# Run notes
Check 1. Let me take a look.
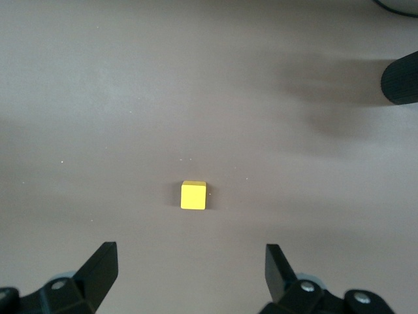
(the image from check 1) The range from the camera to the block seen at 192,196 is 0.51 m.
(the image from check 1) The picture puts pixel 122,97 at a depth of 0.55 m.
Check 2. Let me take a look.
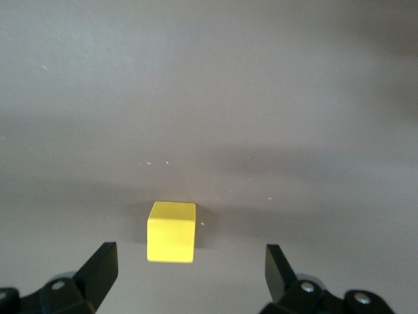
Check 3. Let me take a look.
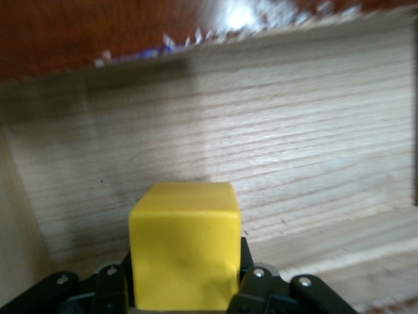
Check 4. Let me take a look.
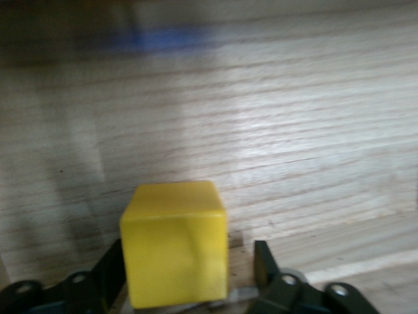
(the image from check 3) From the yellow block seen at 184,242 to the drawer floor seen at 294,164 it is 0.12 m.
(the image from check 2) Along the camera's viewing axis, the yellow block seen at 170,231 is 0.26 m out.
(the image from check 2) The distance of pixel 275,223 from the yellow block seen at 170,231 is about 0.13 m.
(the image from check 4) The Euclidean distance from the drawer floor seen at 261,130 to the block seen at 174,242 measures 0.09 m.
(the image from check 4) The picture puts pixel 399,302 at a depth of 0.14 m.
